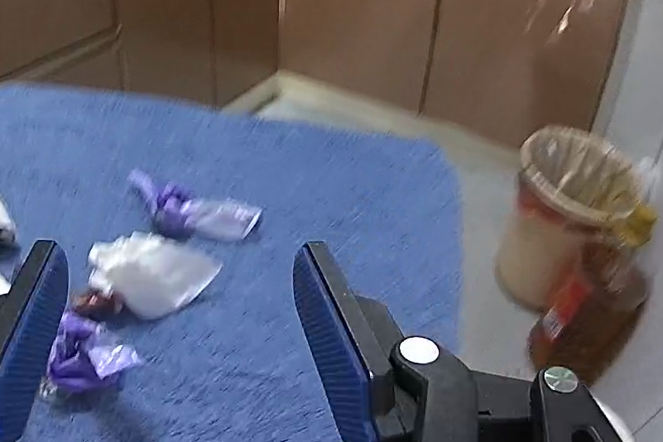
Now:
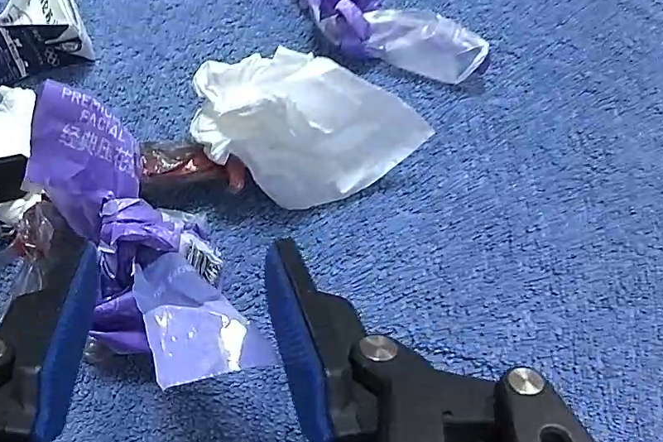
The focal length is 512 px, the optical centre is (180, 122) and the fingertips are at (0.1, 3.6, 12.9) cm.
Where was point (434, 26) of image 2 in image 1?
[224, 207]
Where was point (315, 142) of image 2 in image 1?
[157, 281]
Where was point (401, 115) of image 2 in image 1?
[201, 261]
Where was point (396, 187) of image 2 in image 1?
[208, 299]
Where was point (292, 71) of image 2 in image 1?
[141, 244]
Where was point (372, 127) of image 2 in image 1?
[186, 269]
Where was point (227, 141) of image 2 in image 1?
[110, 284]
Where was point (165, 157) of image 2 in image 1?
[78, 297]
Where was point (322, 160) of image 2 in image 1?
[162, 290]
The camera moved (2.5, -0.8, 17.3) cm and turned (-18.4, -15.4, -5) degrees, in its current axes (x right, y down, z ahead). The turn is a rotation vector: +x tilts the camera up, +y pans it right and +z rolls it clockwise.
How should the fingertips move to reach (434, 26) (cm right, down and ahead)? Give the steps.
Same point in image 1: (224, 207)
Lens distortion: too large to triangulate
Estimated depth ≈ 21.6 cm
Right of the camera ≈ 11.9 cm
Down from the camera ≈ -4.5 cm
Offset = (right, down, depth) - fingertips = (11.9, -4.5, 21.6) - (0.1, 3.6, 12.9) = (11.8, -8.1, 8.7) cm
Between the fingers? no
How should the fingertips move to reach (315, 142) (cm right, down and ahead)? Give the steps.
Same point in image 1: (157, 281)
Lens distortion: too large to triangulate
Estimated depth ≈ 17.8 cm
Right of the camera = (x - centre x) · depth / focal length = (315 - 180) · 17.8 / 512 = 4.7 cm
Down from the camera = (y - centre y) · depth / focal length = (142 - 122) · 17.8 / 512 = 0.7 cm
Offset = (right, down, depth) - fingertips = (4.7, 0.7, 17.8) - (0.1, 3.6, 12.9) = (4.6, -2.9, 4.9) cm
Between the fingers? no
